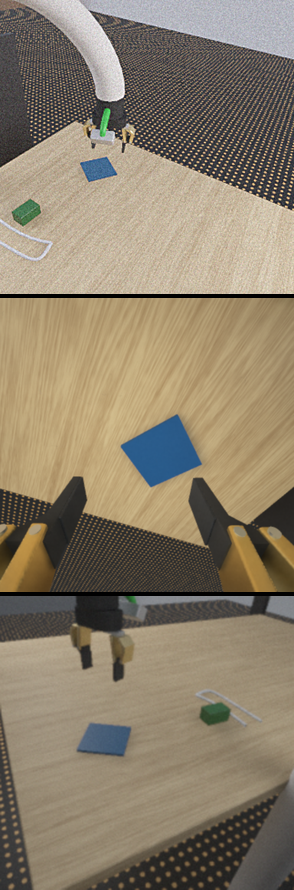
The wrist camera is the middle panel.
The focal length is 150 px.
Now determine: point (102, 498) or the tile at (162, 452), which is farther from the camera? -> The more distant is point (102, 498).
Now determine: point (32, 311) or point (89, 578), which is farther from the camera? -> The more distant is point (89, 578).
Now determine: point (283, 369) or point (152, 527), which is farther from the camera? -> The more distant is point (152, 527).
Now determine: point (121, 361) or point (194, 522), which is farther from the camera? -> The more distant is point (194, 522).
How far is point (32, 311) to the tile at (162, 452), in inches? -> ~8.3 inches
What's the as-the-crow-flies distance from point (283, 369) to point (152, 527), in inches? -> roughly 12.5 inches
